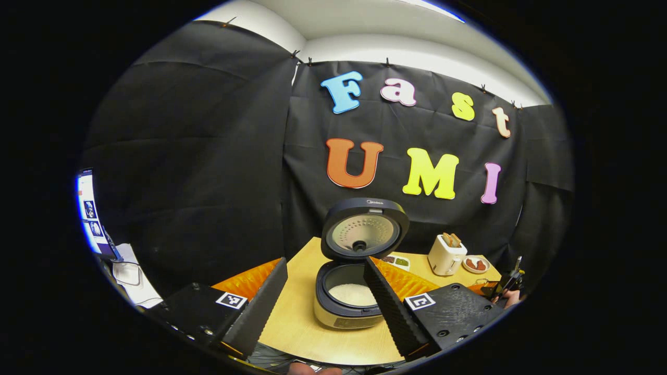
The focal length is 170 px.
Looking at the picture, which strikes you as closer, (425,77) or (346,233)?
(346,233)

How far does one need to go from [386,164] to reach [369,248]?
1.972 feet

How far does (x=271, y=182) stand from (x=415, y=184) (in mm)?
811

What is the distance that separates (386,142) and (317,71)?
2.483ft

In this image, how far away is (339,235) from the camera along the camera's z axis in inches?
16.39

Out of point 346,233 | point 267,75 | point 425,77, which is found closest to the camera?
point 346,233

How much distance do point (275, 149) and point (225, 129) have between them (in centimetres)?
33.2

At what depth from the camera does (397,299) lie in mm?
73

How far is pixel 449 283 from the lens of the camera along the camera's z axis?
18.34 inches

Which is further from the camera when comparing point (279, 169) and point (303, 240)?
point (303, 240)

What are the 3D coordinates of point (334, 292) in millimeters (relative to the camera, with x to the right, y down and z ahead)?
(5, 347, 405)

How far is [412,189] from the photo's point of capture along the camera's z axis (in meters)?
0.874

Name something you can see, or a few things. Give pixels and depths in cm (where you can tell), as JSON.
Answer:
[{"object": "rice cooker", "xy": [347, 308], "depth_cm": 28.0}, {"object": "monitor", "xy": [93, 219]}]

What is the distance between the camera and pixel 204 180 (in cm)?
51.5

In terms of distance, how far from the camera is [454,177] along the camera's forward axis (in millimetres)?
803

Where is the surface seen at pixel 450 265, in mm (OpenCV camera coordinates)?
(500, 366, 501)

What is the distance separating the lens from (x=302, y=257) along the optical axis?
0.657 metres

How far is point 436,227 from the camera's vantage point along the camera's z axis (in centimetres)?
84.1
